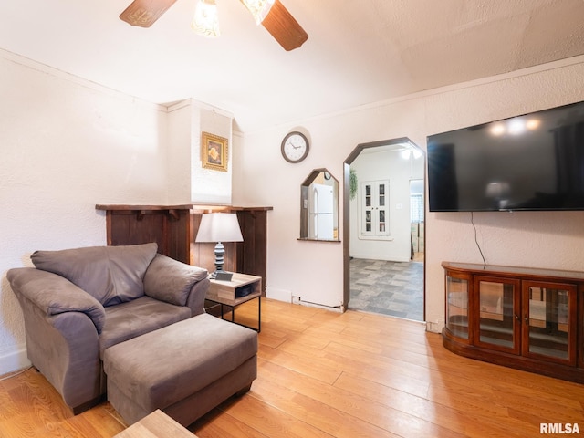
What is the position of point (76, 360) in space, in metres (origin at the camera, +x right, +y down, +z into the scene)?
(-1.23, 0.81, 1.50)

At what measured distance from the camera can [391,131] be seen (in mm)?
2896

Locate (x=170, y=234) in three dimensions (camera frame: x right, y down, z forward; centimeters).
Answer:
(-143, 18, 310)

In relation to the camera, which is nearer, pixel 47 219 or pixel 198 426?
pixel 198 426

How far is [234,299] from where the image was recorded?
2.44 meters

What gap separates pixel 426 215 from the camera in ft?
8.98

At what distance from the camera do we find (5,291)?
6.76 feet

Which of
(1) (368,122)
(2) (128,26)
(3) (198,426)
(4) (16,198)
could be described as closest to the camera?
(3) (198,426)

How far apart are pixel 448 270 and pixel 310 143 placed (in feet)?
6.96

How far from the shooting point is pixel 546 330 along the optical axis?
198 cm

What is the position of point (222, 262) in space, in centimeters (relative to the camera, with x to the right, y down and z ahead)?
(-74, 46, 279)

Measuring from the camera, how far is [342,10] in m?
1.63

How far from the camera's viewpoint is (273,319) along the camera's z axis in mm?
2973

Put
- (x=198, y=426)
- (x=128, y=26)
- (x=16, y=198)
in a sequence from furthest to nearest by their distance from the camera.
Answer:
(x=16, y=198)
(x=128, y=26)
(x=198, y=426)

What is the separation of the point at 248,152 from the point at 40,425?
3.38 m

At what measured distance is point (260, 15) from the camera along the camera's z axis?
1201 millimetres

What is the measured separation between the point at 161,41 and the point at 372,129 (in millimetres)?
2178

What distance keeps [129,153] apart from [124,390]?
232 centimetres

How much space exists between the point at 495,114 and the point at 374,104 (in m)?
1.13

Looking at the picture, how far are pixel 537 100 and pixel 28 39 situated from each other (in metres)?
4.03

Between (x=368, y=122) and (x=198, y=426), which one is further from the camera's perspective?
(x=368, y=122)

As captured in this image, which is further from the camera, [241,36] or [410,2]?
[241,36]

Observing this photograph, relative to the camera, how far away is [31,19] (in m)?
1.72
